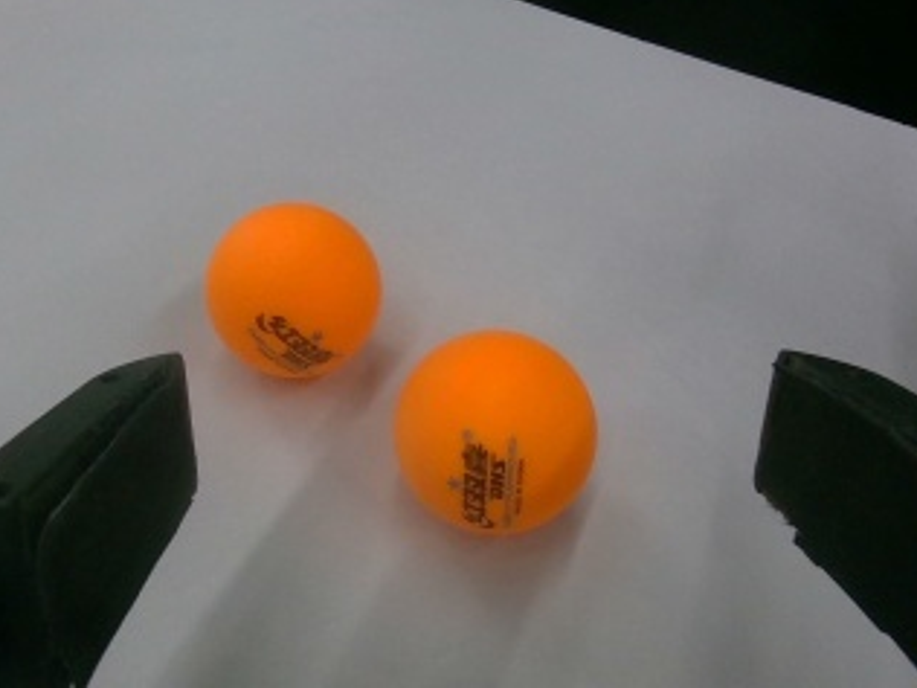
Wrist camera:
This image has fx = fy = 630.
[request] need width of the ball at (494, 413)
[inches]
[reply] 1.5 in
